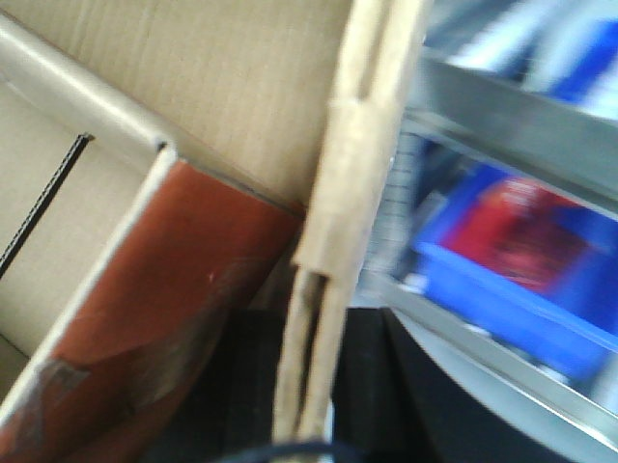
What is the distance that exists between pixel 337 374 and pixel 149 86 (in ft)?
0.771

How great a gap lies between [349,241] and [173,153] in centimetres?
3.9

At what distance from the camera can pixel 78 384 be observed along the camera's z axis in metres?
0.106

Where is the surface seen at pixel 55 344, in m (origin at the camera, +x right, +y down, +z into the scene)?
(-0.047, 0.024, 0.090)

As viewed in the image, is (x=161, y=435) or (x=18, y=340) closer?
(x=161, y=435)

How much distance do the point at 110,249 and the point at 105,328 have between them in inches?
0.80

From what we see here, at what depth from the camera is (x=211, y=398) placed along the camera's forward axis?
8.1 cm

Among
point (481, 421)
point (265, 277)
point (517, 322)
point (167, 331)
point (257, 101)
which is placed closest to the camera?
point (481, 421)

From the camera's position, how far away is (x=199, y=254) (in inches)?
4.58

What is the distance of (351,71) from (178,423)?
62 mm

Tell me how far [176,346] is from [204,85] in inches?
6.79

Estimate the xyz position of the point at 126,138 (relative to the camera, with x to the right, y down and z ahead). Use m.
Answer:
(-0.042, -0.018, 0.111)

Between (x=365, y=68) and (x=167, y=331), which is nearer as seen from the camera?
(x=365, y=68)

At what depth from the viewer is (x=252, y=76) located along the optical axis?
255 millimetres

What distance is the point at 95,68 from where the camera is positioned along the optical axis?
0.920ft

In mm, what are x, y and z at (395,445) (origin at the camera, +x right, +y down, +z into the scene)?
(14, 36, 76)

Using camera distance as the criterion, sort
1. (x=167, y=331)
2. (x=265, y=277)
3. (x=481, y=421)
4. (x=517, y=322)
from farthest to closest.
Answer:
(x=517, y=322)
(x=265, y=277)
(x=167, y=331)
(x=481, y=421)

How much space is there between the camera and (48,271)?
0.272m

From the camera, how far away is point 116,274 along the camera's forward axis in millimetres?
93

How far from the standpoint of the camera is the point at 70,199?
0.277 metres

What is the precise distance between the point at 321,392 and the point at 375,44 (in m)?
0.058

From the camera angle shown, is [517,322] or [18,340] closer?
[18,340]

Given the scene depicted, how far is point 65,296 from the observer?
267 millimetres
